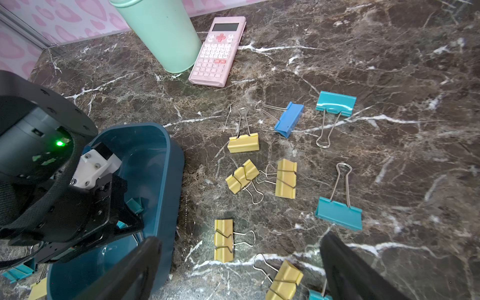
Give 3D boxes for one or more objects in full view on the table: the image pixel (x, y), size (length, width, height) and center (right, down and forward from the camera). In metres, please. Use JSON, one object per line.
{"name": "blue binder clip", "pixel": [347, 216], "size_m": [0.073, 0.051, 0.018], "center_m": [0.136, 0.057, 0.227]}
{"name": "yellow binder clip", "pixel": [224, 245], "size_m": [0.058, 0.049, 0.027], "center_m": [-0.010, 0.118, 0.236]}
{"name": "yellow binder clip", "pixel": [285, 184], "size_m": [0.055, 0.049, 0.022], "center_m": [0.055, 0.039, 0.251]}
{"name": "yellow binder clip", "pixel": [241, 179], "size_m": [0.055, 0.050, 0.023], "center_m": [0.011, 0.049, 0.258]}
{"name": "blue binder clip", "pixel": [334, 103], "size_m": [0.076, 0.050, 0.019], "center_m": [0.141, -0.042, 0.260]}
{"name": "blue binder clip", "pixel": [289, 119], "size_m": [0.082, 0.053, 0.019], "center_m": [0.063, -0.061, 0.286]}
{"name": "yellow binder clip", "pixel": [249, 142], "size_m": [0.068, 0.050, 0.019], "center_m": [0.004, -0.029, 0.289]}

